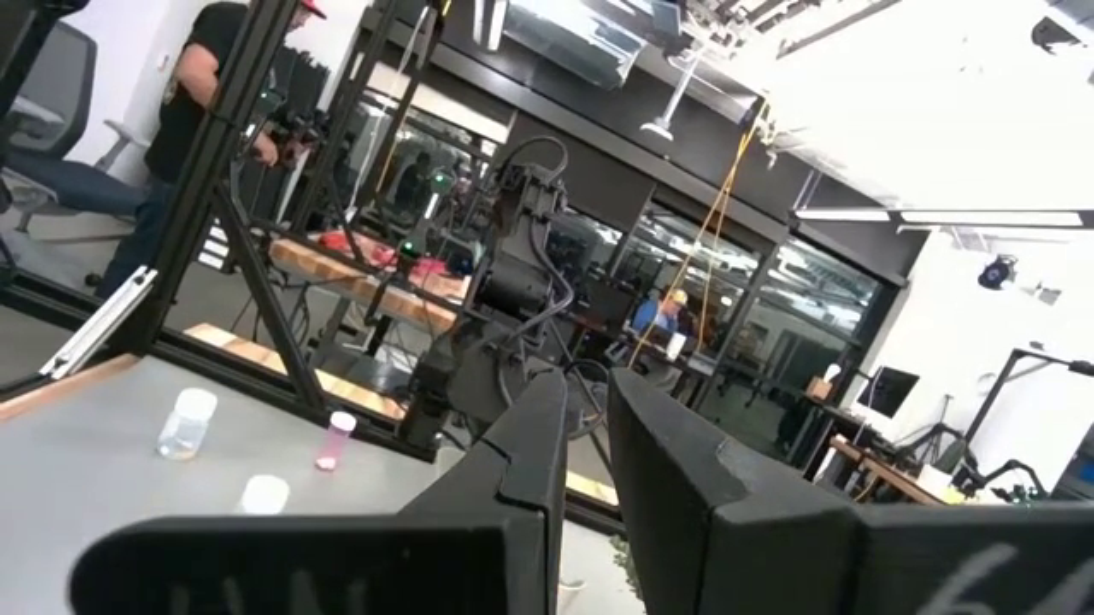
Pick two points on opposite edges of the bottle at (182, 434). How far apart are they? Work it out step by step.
Real size ≈ 6.9 cm
Endpoints: (171, 458), (204, 390)
Size in pixels = √((204 − 171)² + (458 − 390)²) = 76 px
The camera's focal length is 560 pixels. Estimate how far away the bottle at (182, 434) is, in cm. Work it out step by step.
Distance = focal length × real size / size in pixels = 560 × 6.9 / 76 = 50.8 cm
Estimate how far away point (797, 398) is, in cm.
485.4
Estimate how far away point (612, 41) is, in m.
3.95
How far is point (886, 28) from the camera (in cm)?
307.1
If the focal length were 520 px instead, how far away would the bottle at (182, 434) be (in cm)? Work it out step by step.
Distance = focal length × real size / size in pixels = 520 × 6.9 / 76 = 47.2 cm
